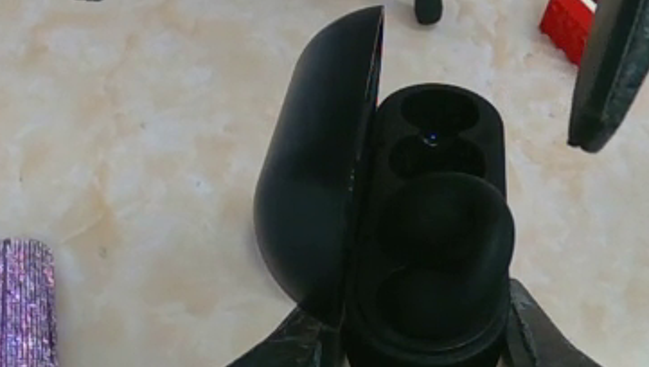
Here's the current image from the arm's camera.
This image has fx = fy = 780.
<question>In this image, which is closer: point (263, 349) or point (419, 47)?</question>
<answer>Point (263, 349).</answer>
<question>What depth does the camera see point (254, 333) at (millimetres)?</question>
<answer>421 millimetres.</answer>
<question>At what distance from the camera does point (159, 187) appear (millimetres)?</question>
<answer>467 millimetres.</answer>
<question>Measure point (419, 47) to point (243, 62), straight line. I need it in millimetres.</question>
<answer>119 millimetres.</answer>
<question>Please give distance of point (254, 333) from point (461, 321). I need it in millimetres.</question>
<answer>326 millimetres.</answer>
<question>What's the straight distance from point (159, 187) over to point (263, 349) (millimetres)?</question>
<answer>373 millimetres.</answer>
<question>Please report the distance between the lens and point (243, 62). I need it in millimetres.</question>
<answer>519 millimetres.</answer>
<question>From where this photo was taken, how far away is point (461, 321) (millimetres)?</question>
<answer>106 millimetres.</answer>
